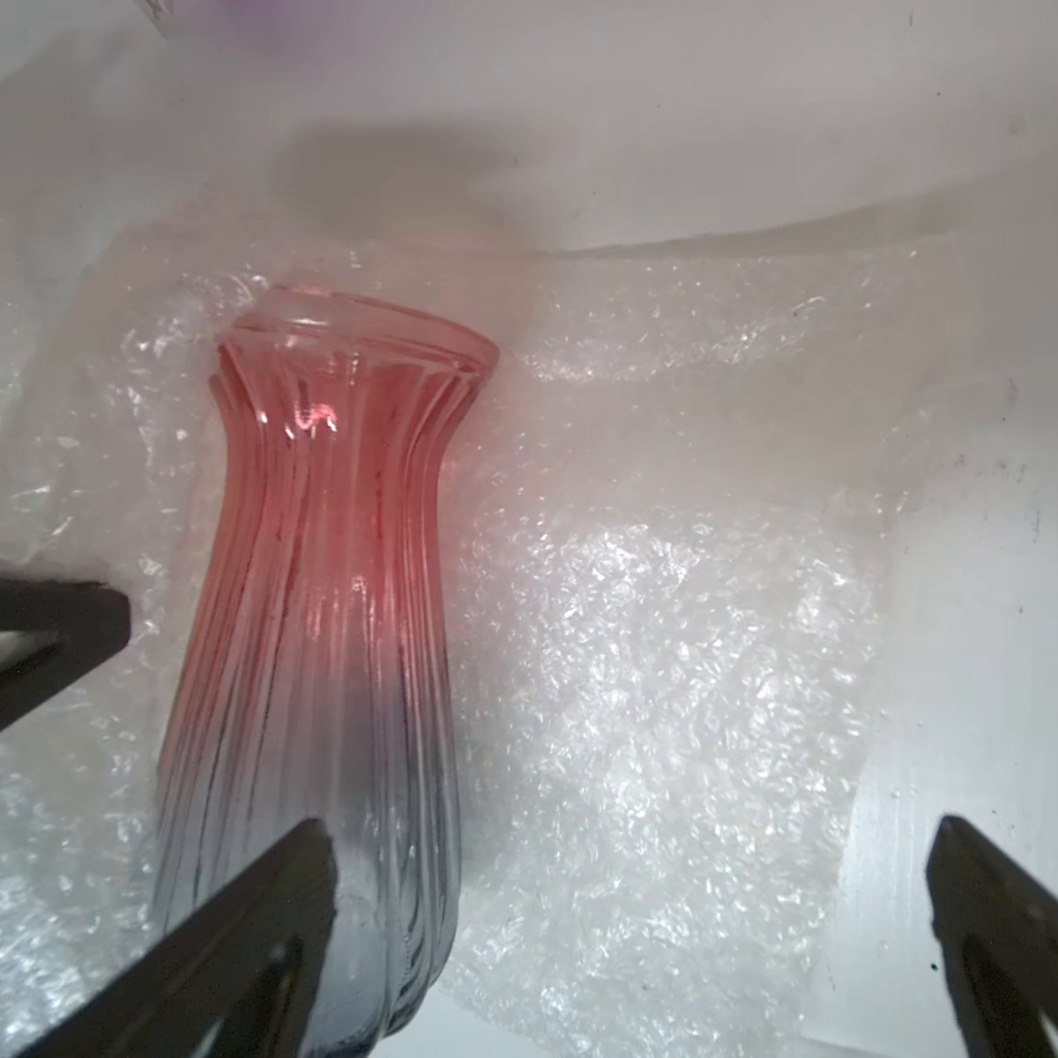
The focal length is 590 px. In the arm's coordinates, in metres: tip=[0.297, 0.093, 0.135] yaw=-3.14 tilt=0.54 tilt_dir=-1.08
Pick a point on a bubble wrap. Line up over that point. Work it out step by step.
Bubble wrap: pixel (674, 465)
Going straight down, the gripper lands at: (707, 676)
Gap right in the image ≈ -0.012 m
Gap up in the image ≈ 0.070 m
Image right, in the arm's axes = (cos(yaw), sin(yaw)) = (cos(-3.14), sin(-3.14)) = (-1.000, -0.002)
Image up, in the arm's axes = (-sin(yaw), cos(yaw)) = (0.002, -1.000)
Move = gap right × image right + gap up × image up = -0.012 × (-1.000, -0.002) + 0.070 × (0.002, -1.000) = (0.012, -0.070) m
Goal = tip + move = (0.297, 0.093) + (0.012, -0.070) = (0.309, 0.023) m
Length of the move = √(0.012² + (-0.070)²) = 0.071 m
Lined up before the move (within 0.02 m)? 0.071 ≥ 0.02, so no
